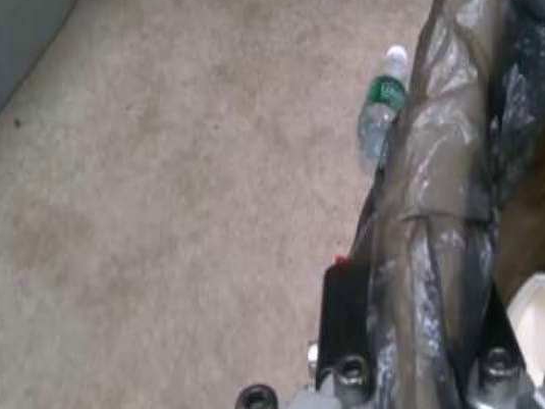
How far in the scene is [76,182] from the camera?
0.69 meters

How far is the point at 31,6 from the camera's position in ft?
2.57

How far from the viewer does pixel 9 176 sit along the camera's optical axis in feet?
2.27

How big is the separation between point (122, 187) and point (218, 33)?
0.29 meters

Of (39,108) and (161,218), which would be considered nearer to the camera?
(161,218)

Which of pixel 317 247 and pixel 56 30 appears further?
pixel 56 30

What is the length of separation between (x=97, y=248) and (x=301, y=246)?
240 millimetres

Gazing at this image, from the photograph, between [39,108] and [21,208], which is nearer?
[21,208]

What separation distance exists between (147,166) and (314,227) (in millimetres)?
234

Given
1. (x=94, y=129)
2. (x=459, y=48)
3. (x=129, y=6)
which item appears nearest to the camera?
(x=459, y=48)

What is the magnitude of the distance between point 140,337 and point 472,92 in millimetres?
501

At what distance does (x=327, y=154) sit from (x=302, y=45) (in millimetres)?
206

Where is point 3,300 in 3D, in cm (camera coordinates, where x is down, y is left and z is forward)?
(7.9, 28.7, 59.4)

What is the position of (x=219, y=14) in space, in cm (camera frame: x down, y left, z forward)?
(-24.3, 8.4, 89.9)

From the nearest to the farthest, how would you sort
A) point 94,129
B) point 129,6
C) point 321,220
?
point 321,220 → point 94,129 → point 129,6

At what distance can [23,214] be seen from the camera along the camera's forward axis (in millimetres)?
659

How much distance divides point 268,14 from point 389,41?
0.705 feet

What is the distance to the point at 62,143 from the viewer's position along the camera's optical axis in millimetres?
726

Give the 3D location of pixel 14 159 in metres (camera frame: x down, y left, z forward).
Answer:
(-0.042, 0.325, 0.708)

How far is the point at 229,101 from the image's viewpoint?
777 mm

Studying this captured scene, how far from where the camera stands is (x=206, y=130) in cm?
74.3

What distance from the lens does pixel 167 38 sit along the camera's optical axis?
0.86 metres

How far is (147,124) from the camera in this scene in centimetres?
74.9
